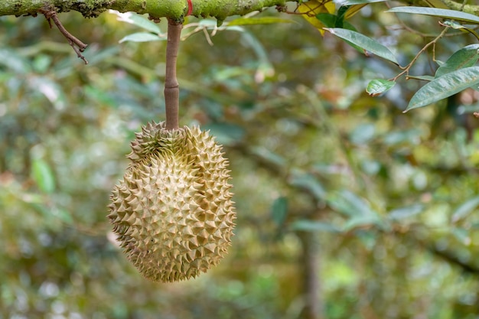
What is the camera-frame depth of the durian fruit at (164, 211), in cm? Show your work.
Edges: (163, 122), (163, 282)
Actual span across the line of sight ≈ 23.2 cm
Span in the image = 282 - 122 = 160 px
Focal length ≈ 1410 px
Distance from the camera = focal length * actual span / span in the image = 1410 * 23.2 / 160 = 204.4 cm
